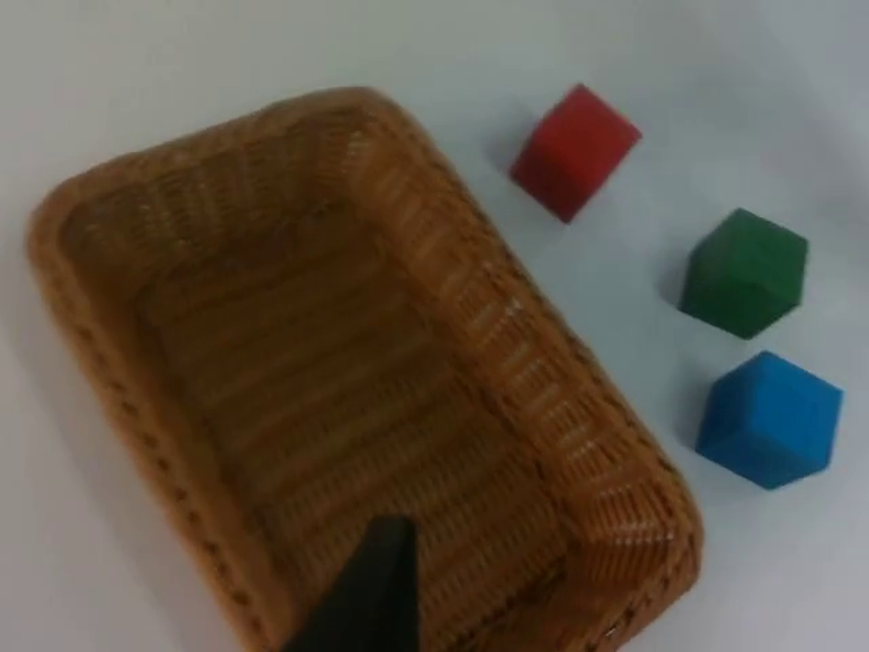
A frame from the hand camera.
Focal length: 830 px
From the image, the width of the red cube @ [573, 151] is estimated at 6.8cm.
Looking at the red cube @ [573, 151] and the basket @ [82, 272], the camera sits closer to the basket.
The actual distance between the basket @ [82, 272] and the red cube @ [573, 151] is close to 27.1cm.
